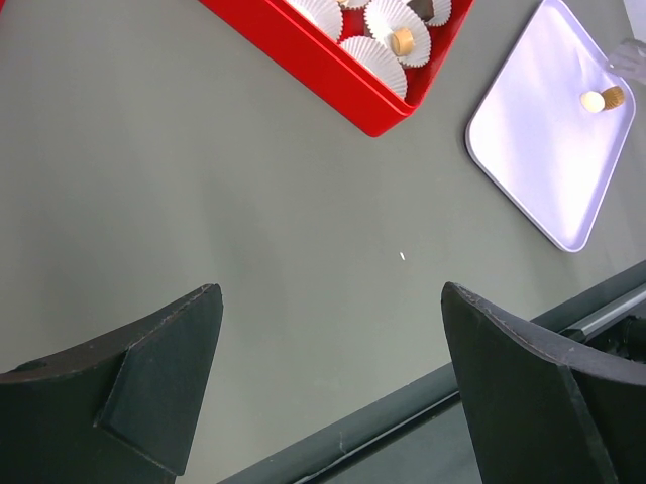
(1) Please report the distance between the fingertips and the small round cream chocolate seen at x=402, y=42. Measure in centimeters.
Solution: 34.3 centimeters
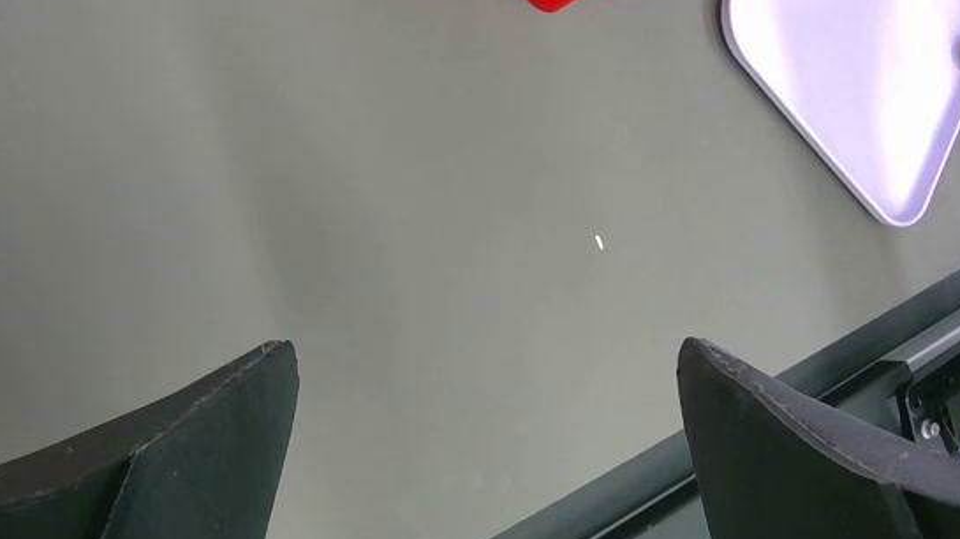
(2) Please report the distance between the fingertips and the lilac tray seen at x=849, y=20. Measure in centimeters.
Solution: 43.8 centimeters
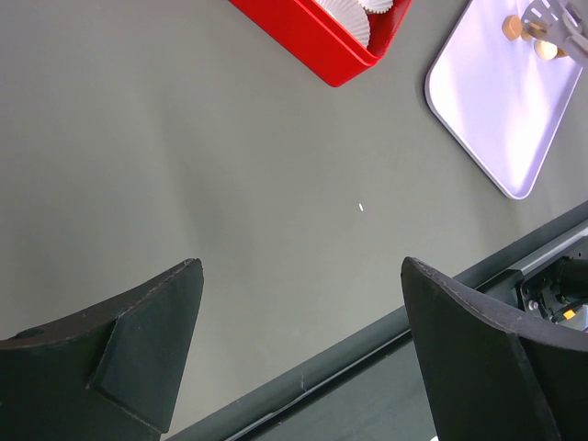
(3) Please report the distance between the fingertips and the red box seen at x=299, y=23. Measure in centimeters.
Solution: 23.0 centimeters
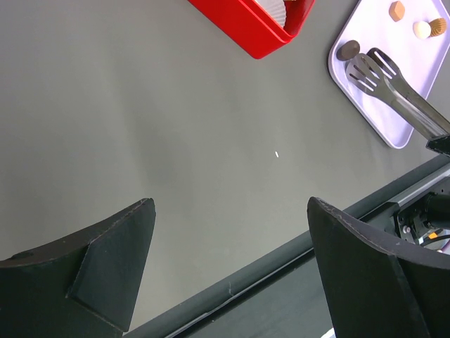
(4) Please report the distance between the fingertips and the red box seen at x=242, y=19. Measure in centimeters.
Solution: 22.5 centimeters
